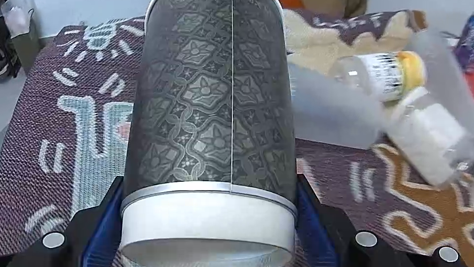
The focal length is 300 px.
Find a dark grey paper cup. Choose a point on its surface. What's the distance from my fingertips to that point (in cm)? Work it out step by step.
Where the fingertips would meet: at (208, 183), depth ≈ 13.1 cm
Dark grey paper cup: at (209, 176), depth ≈ 9.3 cm
Forward = object depth − fingertip depth = 9.3 − 13.1 = -3.8 cm
Right of the fingertips ≈ 0.1 cm
Down from the fingertips ≈ -1.2 cm
Total distance = √(forward² + right² + down²) = √((-3.8)² + 0.1² + (-1.2)²) = 4.0 cm
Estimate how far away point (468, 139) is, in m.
0.23
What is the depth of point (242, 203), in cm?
8.9
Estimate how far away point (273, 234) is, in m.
0.09
